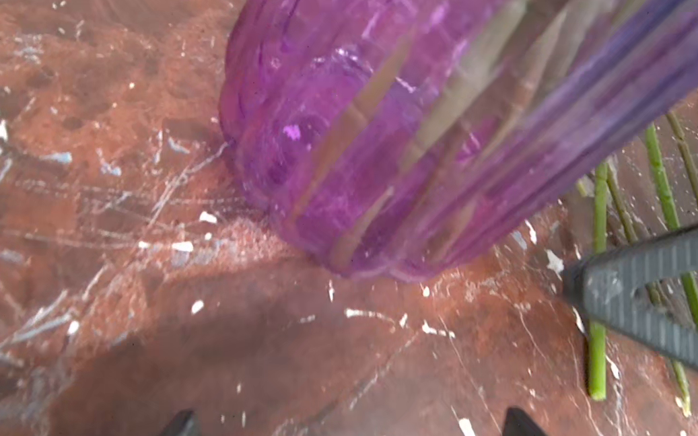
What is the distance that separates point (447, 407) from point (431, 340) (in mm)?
21

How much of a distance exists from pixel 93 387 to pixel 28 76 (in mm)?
88

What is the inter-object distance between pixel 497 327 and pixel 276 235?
0.301 feet

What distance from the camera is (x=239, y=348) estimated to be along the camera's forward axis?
0.136 m

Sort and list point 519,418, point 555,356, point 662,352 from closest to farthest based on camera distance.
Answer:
point 519,418 → point 662,352 → point 555,356

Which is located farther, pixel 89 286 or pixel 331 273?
pixel 331 273

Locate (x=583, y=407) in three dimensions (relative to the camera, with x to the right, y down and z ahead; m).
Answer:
(0.092, 0.068, 0.183)

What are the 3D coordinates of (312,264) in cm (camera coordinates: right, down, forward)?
(-1.2, 1.4, 15.3)

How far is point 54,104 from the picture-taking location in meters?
0.135

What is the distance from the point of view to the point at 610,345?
0.199 metres

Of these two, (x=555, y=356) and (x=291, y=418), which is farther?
(x=555, y=356)

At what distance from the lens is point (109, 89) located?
0.470 feet

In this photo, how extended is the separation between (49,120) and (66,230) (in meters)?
0.033

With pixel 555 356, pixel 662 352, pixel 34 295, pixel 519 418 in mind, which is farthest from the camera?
pixel 555 356

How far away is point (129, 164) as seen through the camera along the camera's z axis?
139 millimetres

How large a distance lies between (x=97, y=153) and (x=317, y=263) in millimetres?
75

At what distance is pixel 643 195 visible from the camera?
0.816 feet

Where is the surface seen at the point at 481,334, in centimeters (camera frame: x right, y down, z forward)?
(5.0, 4.0, 17.3)

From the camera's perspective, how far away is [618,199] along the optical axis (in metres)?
0.234

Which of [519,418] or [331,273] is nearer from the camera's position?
[519,418]

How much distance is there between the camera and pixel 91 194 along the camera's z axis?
132 mm

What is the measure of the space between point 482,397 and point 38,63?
0.586 ft

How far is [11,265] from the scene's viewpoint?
4.68 inches
